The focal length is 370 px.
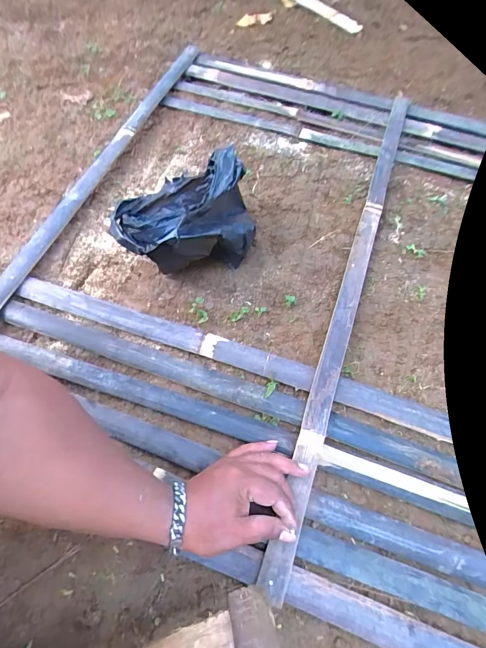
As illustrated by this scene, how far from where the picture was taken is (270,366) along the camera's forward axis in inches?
19.08

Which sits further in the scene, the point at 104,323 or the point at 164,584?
the point at 104,323

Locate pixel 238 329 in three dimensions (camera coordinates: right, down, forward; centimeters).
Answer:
(-0.7, 0.9, 53.3)

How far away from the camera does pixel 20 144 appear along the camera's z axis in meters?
0.70

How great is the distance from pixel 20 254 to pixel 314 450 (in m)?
0.51

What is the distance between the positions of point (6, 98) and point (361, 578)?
102.6cm

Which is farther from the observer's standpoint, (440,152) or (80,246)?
(440,152)

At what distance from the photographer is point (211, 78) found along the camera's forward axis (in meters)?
0.77

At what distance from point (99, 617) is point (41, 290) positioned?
411 millimetres

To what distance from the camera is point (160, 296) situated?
0.55m

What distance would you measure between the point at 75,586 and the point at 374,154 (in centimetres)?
77.9

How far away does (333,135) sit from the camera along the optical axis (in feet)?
2.30

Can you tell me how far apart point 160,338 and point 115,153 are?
0.40m

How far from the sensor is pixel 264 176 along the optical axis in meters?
0.67

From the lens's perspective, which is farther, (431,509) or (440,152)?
(440,152)

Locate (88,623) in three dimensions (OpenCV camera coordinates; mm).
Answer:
(-154, 298, 363)

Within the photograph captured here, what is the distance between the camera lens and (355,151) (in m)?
0.69

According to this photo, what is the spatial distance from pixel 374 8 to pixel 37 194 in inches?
35.44

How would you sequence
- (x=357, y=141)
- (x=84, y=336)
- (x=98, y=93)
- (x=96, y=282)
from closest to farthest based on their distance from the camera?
(x=84, y=336) < (x=96, y=282) < (x=357, y=141) < (x=98, y=93)

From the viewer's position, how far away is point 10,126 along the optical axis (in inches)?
28.18

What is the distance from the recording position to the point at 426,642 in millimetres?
353

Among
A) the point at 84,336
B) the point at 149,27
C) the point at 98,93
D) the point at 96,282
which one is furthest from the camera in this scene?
the point at 149,27

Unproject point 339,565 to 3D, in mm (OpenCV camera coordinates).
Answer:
(101, 255, 385)
